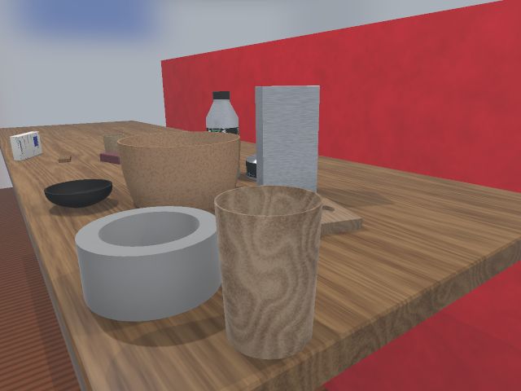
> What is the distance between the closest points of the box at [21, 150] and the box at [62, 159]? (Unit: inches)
3.1
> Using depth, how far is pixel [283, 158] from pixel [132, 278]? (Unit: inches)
12.6
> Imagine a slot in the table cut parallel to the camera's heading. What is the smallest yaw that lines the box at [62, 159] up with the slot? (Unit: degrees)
23
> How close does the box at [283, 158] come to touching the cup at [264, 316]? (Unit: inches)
10.6
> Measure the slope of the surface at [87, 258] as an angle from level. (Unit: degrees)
90
